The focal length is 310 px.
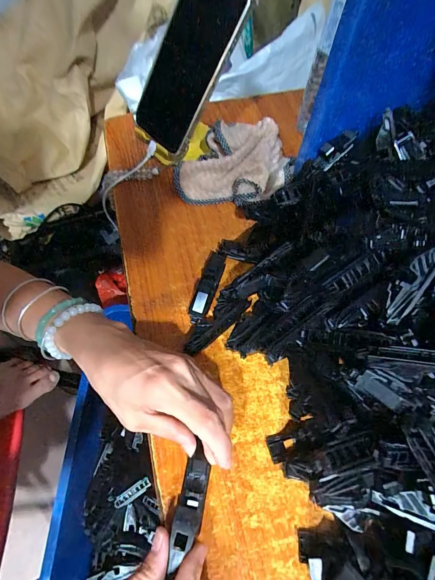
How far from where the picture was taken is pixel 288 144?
44.1cm

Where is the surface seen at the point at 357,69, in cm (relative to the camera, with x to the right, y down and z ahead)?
(12.1, -19.1, 27.0)

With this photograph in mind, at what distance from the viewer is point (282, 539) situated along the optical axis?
227mm

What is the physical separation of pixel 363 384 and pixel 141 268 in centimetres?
23.1

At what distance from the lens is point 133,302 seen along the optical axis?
30.6 cm

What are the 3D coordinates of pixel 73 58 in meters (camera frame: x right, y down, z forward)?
(-0.312, -0.500, 0.647)

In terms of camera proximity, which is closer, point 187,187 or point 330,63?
point 330,63

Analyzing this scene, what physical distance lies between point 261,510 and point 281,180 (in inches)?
12.64

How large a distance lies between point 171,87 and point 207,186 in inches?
19.69

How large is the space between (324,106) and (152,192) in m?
0.206

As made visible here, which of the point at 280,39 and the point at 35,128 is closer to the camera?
the point at 280,39

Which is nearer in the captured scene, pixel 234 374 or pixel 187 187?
pixel 234 374

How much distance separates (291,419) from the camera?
26.4cm

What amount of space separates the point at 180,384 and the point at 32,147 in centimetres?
72.7

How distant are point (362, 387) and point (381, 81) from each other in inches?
10.81

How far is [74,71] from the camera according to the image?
64.3 cm

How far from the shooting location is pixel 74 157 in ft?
2.473

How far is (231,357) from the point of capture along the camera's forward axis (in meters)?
0.286

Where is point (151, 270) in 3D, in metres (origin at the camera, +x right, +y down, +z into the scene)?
(-0.071, -0.021, 0.325)

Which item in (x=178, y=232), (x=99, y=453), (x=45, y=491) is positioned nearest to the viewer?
(x=178, y=232)

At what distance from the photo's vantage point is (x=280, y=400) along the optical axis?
272mm

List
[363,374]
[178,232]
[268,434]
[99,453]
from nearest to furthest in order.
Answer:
[363,374] < [268,434] < [178,232] < [99,453]

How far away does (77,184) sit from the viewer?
741 millimetres
